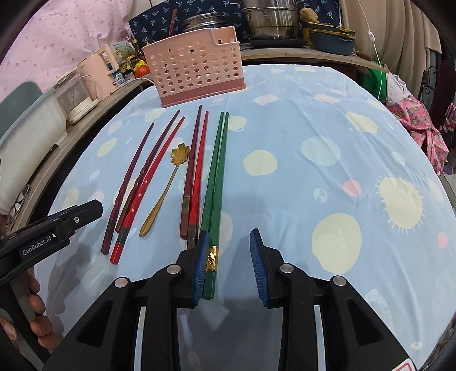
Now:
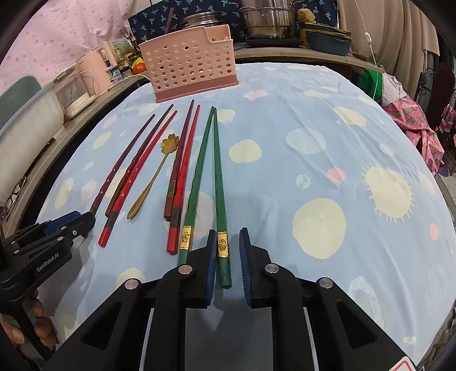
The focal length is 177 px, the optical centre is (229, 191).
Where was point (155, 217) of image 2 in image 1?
[170, 235]
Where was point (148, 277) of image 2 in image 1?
hidden
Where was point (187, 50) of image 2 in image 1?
[192, 53]
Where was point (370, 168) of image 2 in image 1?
[383, 179]
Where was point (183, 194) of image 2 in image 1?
[198, 211]
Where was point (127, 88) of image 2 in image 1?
[130, 92]
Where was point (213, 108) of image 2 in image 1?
[222, 113]
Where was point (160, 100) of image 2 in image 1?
[166, 104]
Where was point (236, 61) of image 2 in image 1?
[243, 64]
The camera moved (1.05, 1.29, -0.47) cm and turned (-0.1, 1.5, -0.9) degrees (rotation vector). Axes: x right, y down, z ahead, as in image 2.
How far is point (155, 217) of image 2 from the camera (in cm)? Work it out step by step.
In image 1: (170, 235)
Lens distortion: too large to triangulate
Depth by eye: about 14.7 cm
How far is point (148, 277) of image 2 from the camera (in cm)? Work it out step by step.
In image 1: hidden, so can't triangulate
Depth by eye: about 11.3 cm
